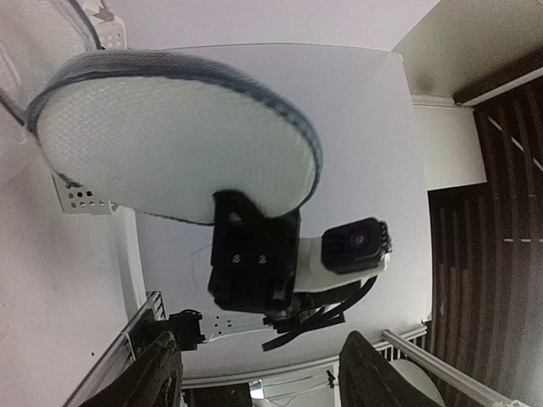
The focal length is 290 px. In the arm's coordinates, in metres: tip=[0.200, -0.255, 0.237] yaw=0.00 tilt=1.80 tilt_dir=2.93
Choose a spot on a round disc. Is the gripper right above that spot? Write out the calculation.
Round disc: at (159, 131)
Where the gripper would land: left of the picture
Gap right in the picture ≈ -0.076 m, after correcting for the viewing angle (in raw pixels, the point is right of the landing spot)
Gap up in the picture ≈ -0.051 m
Picture right, in the arm's axes = (cos(yaw), sin(yaw)) = (cos(0.00), sin(0.00)) = (1.000, 0.000)
Picture up, in the arm's axes = (-sin(yaw), cos(yaw)) = (0.000, 1.000)
Move = gap right · picture right + gap up · picture up = -0.076 · (1.000, 0.000) + (-0.051) · (0.000, 1.000) = (-0.076, -0.051) m
Target = tip + move = (0.200, -0.255) + (-0.076, -0.051) = (0.124, -0.306) m
Distance to move = √((-0.076)² + (-0.051)²) = 0.092 m
Lined up (within 0.02 m)? 0.092 ≥ 0.02, so no
